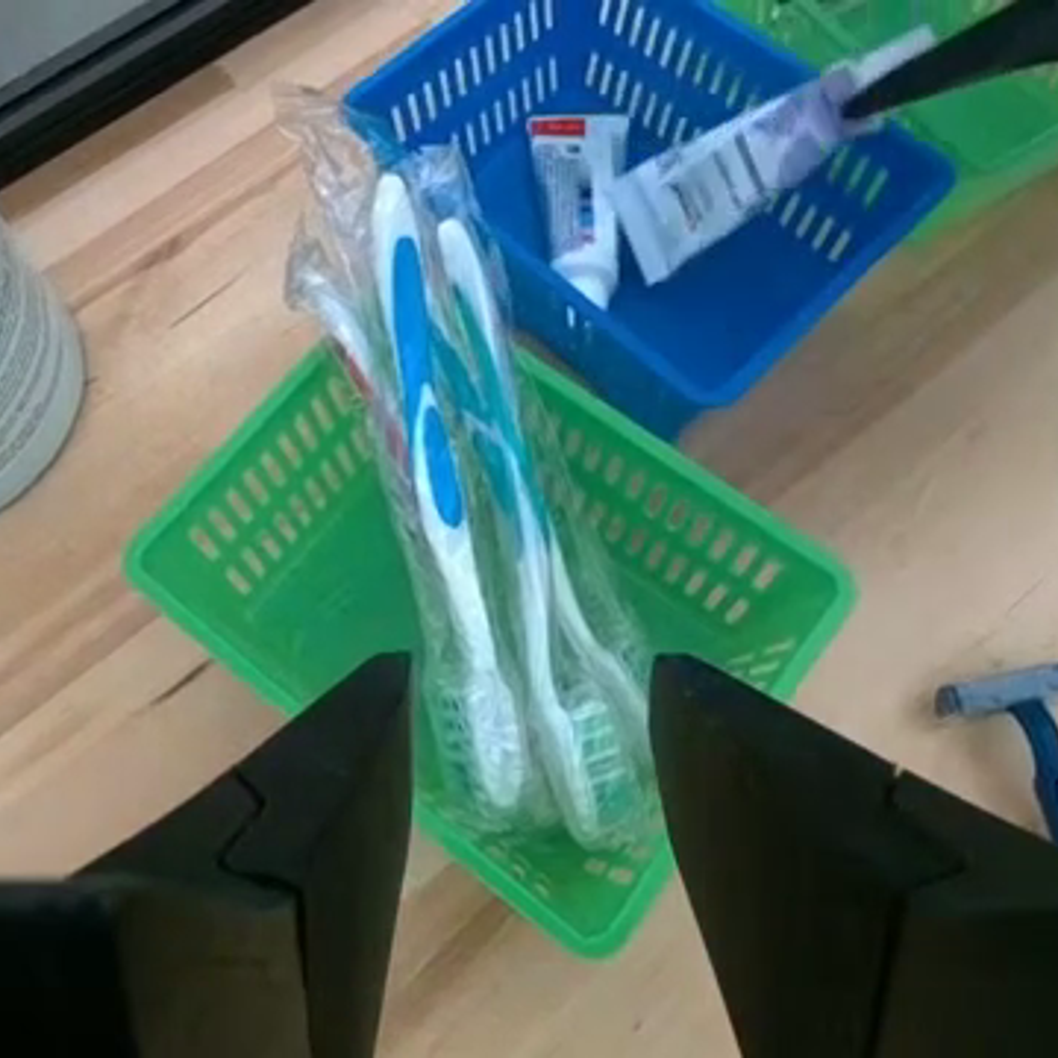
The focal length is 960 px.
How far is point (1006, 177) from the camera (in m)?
0.284
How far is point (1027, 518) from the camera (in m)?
0.296
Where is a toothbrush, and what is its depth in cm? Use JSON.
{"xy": [480, 721], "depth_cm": 23.5}
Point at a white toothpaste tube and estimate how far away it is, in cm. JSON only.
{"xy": [577, 145], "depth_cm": 33.9}
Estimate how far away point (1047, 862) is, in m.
0.060
